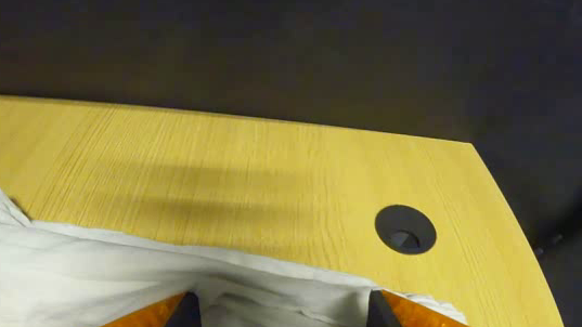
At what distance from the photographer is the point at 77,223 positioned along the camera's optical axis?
8.84 inches

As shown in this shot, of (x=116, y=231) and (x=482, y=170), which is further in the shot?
(x=482, y=170)

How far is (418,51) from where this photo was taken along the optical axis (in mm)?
278

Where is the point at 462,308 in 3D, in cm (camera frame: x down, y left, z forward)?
(12.2, -12.6, 21.4)

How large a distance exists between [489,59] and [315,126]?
0.20m

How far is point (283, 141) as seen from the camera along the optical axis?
33.7cm

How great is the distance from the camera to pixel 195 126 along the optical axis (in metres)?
0.33

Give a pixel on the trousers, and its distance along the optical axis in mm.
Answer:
[40, 283], 174 mm

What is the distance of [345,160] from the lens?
329 mm

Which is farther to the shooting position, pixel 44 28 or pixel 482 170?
pixel 482 170

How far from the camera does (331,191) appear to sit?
29.4cm

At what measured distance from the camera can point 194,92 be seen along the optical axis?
31.5cm

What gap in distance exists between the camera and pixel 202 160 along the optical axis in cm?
30.0

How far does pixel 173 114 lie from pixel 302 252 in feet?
0.68

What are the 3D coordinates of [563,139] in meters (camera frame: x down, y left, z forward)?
(-0.031, -0.350, 0.346)

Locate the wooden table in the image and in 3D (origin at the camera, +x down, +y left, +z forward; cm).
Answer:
(235, 174), at (1.1, 4.7, 29.3)

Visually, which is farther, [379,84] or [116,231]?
[379,84]

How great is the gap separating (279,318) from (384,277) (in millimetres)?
85

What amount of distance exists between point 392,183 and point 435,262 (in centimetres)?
9.7
